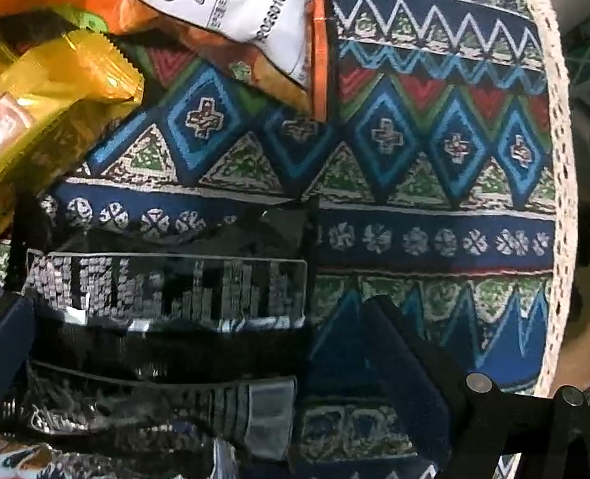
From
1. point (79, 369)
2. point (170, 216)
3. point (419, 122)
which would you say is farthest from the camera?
point (419, 122)

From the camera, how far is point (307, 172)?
146 mm

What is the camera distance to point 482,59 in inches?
6.16

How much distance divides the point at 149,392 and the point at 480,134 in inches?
6.40

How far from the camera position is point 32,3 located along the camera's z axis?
0.092m

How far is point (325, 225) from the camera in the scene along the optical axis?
0.147 m

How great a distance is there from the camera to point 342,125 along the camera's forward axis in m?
0.149

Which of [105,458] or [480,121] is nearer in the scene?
[105,458]

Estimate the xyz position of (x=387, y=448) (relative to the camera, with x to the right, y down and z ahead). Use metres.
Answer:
(0.043, 0.087, 0.145)

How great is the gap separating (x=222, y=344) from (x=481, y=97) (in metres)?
0.151

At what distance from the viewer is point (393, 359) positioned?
9.7 cm

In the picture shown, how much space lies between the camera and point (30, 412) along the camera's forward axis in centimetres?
9.3

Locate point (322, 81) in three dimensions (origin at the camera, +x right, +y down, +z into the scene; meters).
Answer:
(0.010, -0.047, 0.112)

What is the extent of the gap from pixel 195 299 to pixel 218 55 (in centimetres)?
7.6

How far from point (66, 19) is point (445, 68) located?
16.5 cm

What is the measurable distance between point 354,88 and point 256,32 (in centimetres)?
6.4

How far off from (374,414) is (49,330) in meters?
0.122

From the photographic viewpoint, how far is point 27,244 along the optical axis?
0.306 feet

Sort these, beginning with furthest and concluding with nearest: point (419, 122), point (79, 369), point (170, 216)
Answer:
point (419, 122)
point (170, 216)
point (79, 369)

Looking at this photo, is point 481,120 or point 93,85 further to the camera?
point 481,120

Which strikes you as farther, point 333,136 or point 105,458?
point 333,136

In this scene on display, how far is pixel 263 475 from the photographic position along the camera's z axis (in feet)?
0.443

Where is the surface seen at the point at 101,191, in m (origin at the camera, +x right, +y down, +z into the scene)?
(-0.069, -0.017, 0.127)
